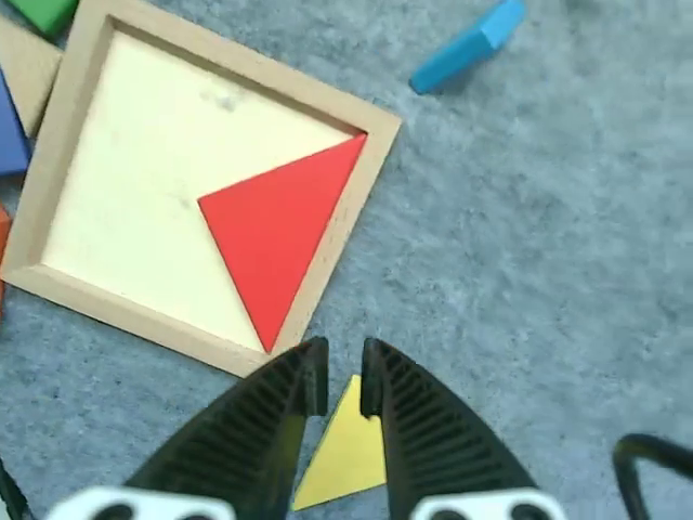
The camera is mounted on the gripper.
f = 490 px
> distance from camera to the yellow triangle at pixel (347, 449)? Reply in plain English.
The depth is 20.6 cm.
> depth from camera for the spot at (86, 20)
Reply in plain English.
17.1 cm, roughly.
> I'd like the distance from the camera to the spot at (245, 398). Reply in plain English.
The camera is 9.8 cm from the spot at (245, 398).
